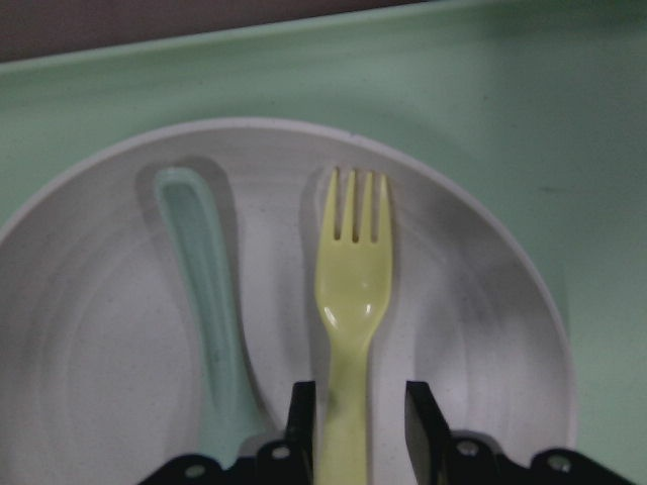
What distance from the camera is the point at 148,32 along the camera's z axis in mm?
152

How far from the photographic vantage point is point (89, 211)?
14.7cm

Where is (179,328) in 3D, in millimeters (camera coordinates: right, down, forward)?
(-53, 32, 165)

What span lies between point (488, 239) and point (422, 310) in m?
0.037

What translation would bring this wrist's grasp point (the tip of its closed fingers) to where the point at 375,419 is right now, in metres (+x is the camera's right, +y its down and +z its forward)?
(0.006, 0.007, 0.014)

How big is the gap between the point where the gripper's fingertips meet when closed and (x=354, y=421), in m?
0.009

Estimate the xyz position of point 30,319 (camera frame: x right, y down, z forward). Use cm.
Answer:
(-9.9, 2.7, 15.4)

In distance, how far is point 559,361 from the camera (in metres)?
0.155

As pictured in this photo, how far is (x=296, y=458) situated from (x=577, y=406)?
0.122 meters

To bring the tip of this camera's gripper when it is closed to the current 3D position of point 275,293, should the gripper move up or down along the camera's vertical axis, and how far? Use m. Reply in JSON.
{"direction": "up", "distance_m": 0.041}

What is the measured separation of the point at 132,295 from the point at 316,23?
110mm

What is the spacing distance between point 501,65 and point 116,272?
5.79 inches

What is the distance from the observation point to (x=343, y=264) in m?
0.155

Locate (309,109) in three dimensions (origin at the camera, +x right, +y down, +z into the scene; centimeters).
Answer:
(-0.7, -4.3, 15.6)

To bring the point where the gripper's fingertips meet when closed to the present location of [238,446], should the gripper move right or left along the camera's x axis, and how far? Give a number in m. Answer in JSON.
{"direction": "left", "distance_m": 0.044}

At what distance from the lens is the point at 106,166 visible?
0.446 feet

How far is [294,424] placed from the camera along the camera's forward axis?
128mm

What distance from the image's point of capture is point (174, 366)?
16.7 cm

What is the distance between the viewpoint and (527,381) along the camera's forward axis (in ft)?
0.532

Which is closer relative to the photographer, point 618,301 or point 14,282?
point 14,282

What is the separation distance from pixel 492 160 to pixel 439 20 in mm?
49

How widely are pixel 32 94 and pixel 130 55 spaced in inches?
1.37

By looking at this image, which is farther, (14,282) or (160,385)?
(160,385)

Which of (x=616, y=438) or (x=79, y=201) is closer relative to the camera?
(x=79, y=201)

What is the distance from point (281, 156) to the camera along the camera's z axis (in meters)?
0.145
